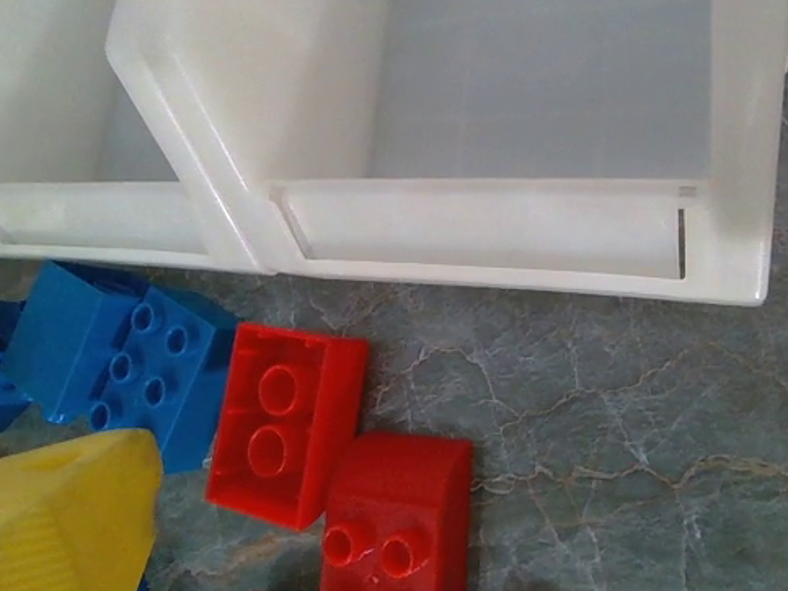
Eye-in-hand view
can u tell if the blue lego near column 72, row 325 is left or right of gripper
left
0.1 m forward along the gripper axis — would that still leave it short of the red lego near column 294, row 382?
No
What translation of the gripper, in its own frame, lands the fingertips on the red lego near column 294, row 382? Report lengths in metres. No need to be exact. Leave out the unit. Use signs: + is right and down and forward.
(-0.05, 0.04, 0.06)
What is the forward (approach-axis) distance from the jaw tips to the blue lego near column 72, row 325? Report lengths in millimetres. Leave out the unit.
91
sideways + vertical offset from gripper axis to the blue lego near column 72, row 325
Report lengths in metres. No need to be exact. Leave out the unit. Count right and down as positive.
(-0.12, 0.04)
